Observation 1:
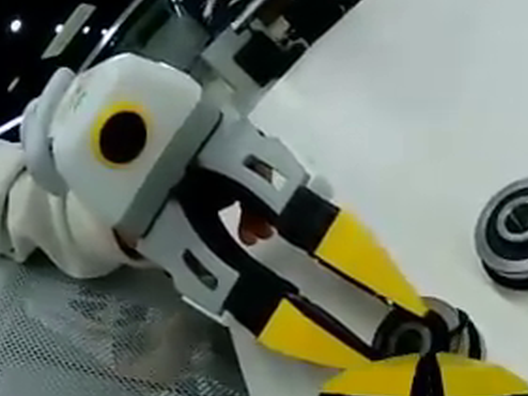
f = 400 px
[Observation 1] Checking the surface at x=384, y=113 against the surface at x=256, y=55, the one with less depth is the surface at x=384, y=113.
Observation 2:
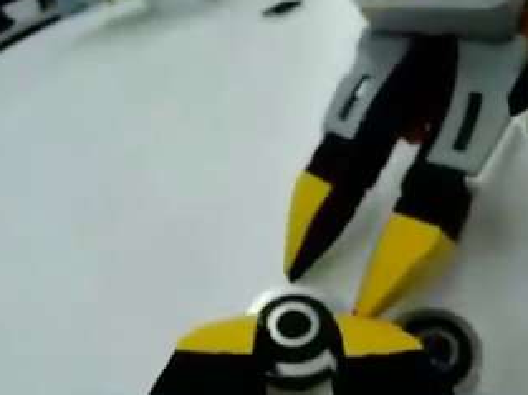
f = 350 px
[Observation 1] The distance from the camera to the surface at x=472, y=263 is 5.7 in.
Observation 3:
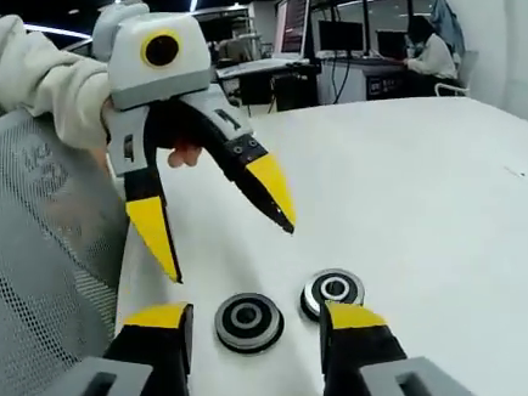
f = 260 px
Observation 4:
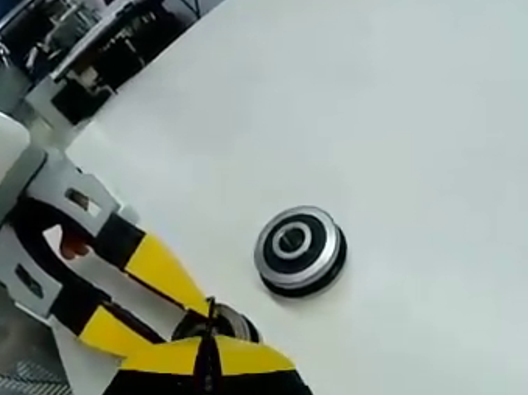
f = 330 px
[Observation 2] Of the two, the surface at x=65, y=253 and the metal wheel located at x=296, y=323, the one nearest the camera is the metal wheel located at x=296, y=323.
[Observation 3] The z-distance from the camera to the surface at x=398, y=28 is 105.6 in.
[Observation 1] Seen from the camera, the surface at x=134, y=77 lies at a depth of 6.0 in.
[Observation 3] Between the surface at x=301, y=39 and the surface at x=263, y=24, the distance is 165.1 in.
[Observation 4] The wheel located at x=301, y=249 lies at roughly 5.6 in from the camera.
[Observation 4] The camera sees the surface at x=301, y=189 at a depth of 7.6 in.
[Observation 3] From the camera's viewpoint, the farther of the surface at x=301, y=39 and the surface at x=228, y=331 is the surface at x=301, y=39.
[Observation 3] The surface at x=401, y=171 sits 12.3 in from the camera.
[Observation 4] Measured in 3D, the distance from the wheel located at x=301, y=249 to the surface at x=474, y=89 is 6.0 in.
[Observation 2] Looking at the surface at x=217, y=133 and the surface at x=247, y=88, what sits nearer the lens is the surface at x=217, y=133.
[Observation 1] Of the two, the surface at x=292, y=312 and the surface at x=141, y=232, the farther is the surface at x=141, y=232.
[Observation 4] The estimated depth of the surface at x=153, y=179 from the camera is 10.9 in.
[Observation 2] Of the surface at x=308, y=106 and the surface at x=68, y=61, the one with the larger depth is the surface at x=68, y=61.
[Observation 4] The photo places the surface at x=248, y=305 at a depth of 6.3 in.
